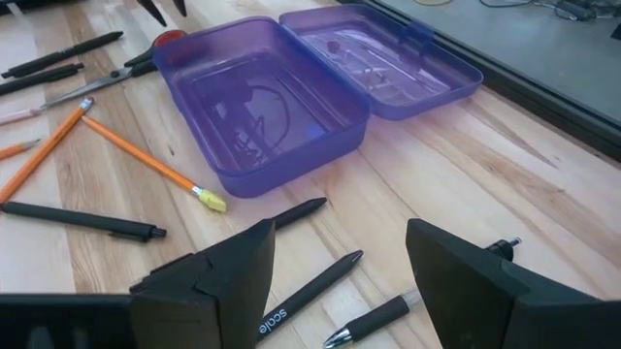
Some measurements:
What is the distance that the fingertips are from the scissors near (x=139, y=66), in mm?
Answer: 361
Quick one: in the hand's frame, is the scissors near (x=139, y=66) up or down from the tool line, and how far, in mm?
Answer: up 48
